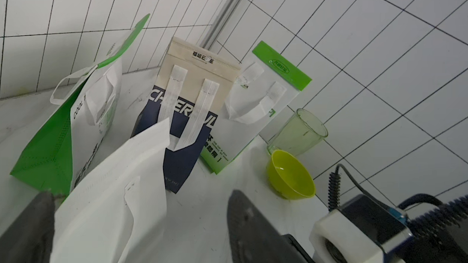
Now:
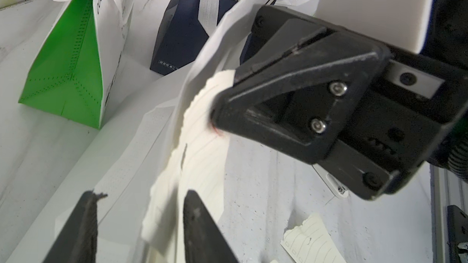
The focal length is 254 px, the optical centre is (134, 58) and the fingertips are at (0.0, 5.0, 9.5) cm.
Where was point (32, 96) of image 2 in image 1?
[21, 170]
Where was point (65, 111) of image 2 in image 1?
[43, 186]
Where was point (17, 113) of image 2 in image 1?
[7, 182]
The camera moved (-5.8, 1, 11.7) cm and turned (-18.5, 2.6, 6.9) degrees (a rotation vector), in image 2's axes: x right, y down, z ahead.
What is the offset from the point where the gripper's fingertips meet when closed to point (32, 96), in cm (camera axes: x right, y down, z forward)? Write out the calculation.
In image 1: (21, 170)
Lens distortion: small
Without the rotation = (21, 170) rotated by (18.5, -2.6, -6.9) degrees = (26, 95)
Disparity in x = 26 − 32 = -6 px, too small to triangulate
Depth ≈ 31.1 cm
Right of the camera ≈ -12.5 cm
Down from the camera ≈ 4.3 cm
Offset = (right, down, depth) − fingertips = (-12.5, 4.3, 31.1) − (0.0, 5.0, 9.5) = (-12.5, -0.7, 21.6) cm
Would the fingertips close on that exact spot? no
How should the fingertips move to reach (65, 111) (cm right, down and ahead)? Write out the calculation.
In image 1: (43, 186)
Lens distortion: small, but non-square pixels can throw off triangulation
Depth ≈ 32.2 cm
Right of the camera ≈ -8.8 cm
Down from the camera ≈ 6.3 cm
Offset = (right, down, depth) − fingertips = (-8.8, 6.3, 32.2) − (0.0, 5.0, 9.5) = (-8.8, 1.3, 22.7) cm
Would the fingertips close on that exact spot? no
